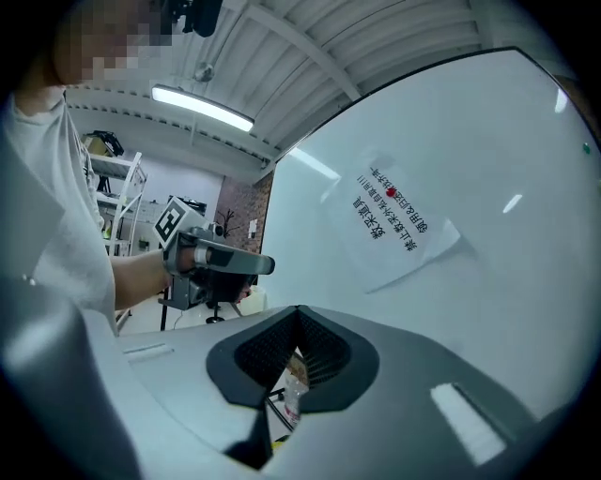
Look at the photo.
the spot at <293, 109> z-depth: 124.8 cm.
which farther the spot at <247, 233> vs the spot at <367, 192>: The spot at <247, 233>.
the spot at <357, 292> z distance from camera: 29.6 cm.
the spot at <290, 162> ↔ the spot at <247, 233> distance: 173.3 cm.
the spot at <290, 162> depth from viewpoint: 60.1 cm.
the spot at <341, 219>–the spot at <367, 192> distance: 9.3 cm.
